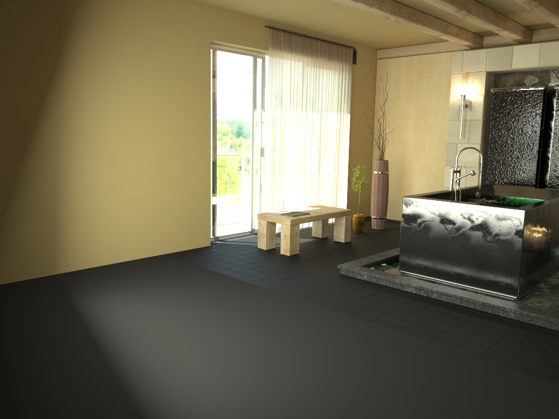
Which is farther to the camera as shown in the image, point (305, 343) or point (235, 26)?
point (235, 26)

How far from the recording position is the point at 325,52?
6661mm

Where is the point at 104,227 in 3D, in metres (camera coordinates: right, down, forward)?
(-1.68, 0.24, 4.66)

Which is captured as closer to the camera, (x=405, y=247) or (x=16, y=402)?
(x=16, y=402)

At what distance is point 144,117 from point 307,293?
7.87 ft

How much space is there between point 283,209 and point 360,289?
8.01 feet

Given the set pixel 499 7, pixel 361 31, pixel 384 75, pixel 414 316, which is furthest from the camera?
pixel 384 75

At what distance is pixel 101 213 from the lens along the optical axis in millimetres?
4627

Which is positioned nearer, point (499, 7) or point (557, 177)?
point (499, 7)

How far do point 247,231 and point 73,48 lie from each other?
2.98 meters

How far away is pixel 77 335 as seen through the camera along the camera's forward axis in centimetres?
307

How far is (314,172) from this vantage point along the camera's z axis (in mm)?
6786

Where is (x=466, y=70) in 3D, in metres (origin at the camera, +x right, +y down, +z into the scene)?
(2.45, -1.73, 6.35)

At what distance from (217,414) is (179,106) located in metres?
3.59

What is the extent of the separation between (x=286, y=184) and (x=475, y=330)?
3525mm

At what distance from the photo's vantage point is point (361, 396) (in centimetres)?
241

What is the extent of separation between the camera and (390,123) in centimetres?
756

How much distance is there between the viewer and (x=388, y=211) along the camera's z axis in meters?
7.71

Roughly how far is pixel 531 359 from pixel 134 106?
12.9ft

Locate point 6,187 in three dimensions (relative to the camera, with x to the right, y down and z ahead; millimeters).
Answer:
(-2256, -117, 4005)

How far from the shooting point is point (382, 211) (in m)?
6.78

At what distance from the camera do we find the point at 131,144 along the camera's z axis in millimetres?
4769

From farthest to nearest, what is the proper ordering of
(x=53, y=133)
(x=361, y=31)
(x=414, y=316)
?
(x=361, y=31) > (x=53, y=133) > (x=414, y=316)
